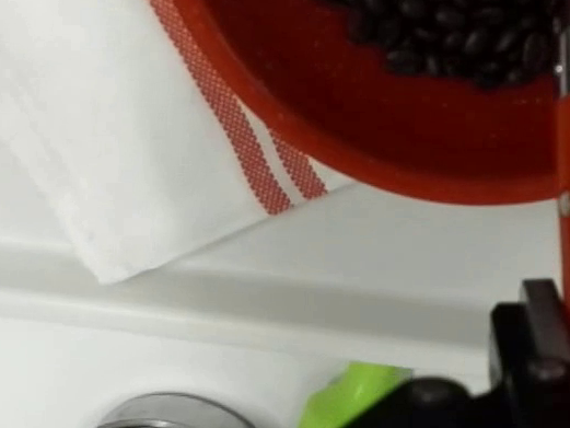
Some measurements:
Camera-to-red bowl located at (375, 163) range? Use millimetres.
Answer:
216
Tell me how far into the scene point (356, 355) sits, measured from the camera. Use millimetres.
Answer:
299
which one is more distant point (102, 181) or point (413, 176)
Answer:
point (102, 181)
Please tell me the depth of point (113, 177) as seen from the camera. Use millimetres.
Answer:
299
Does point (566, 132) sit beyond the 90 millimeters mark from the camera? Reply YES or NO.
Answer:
YES
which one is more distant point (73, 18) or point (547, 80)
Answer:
point (73, 18)
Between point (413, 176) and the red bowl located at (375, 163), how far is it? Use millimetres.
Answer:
11
